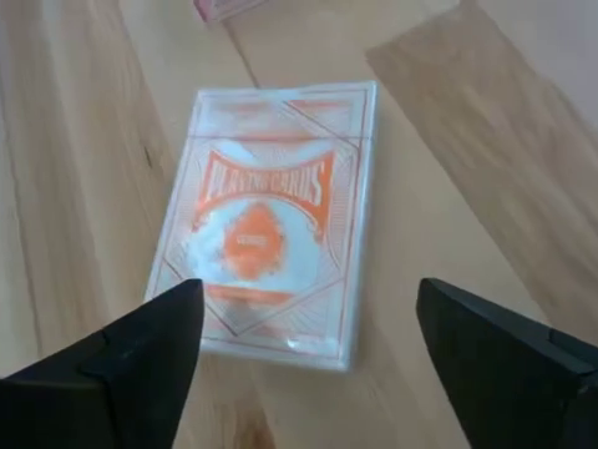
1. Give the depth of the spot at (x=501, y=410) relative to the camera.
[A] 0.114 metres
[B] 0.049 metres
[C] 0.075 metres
[C] 0.075 metres
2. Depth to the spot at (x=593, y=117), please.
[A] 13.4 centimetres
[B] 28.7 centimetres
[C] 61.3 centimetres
[A] 13.4 centimetres
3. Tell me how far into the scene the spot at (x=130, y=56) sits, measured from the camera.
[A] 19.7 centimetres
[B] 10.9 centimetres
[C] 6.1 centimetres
[A] 19.7 centimetres
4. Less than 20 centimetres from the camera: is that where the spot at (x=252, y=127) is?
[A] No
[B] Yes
[B] Yes
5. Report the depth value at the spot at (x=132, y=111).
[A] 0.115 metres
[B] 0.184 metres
[B] 0.184 metres
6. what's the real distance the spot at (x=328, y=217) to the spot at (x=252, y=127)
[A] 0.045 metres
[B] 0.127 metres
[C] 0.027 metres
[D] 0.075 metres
[A] 0.045 metres
